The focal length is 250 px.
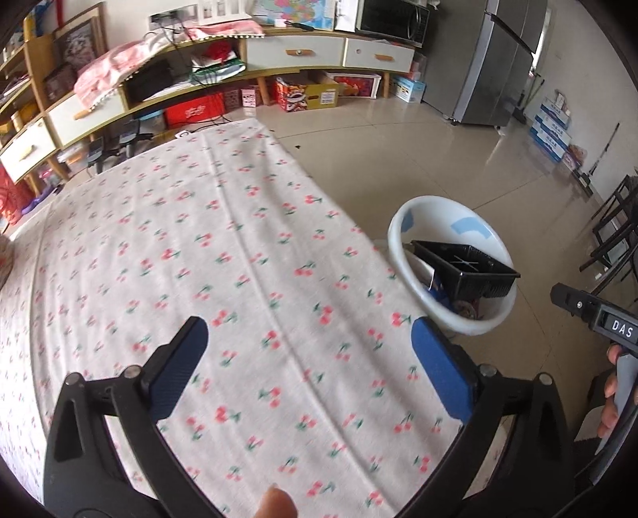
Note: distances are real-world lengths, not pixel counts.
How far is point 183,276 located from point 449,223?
34.7 cm

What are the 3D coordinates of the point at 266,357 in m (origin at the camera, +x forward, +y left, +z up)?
(0.165, 0.031, -0.078)

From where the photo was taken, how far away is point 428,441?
0.423 ft

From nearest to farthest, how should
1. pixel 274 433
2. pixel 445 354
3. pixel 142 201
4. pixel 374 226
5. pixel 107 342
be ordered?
1. pixel 445 354
2. pixel 274 433
3. pixel 107 342
4. pixel 142 201
5. pixel 374 226

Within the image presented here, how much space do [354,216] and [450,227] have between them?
368 mm

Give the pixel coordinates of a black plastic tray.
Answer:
(465,269)

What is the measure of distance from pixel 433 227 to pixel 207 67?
3.417 ft

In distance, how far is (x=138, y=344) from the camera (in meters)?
0.158

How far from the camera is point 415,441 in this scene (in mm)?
129

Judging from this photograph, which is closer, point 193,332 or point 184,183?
point 193,332

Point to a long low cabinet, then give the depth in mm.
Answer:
[292, 53], 833 mm

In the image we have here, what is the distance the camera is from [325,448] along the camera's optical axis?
5.06 inches

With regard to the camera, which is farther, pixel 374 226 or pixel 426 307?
pixel 374 226

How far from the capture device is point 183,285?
19.2 cm

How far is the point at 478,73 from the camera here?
829 mm

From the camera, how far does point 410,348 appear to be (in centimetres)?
17.8

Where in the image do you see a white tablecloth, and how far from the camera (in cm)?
(180, 247), 21.2 cm

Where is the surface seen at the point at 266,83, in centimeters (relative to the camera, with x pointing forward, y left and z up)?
(95.3, 20.0, 78.9)

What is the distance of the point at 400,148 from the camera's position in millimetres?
917

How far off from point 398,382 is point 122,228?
1.030 ft

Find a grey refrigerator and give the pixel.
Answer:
(495,64)
